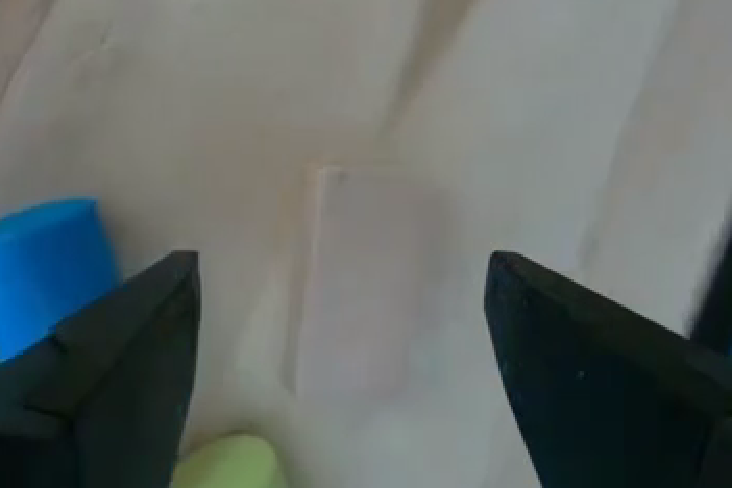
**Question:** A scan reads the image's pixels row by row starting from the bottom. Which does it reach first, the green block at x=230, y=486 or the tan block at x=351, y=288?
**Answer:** the green block

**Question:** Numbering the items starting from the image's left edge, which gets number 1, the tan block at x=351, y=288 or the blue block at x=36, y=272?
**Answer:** the blue block

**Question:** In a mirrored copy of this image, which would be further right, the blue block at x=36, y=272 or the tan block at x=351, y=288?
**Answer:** the blue block

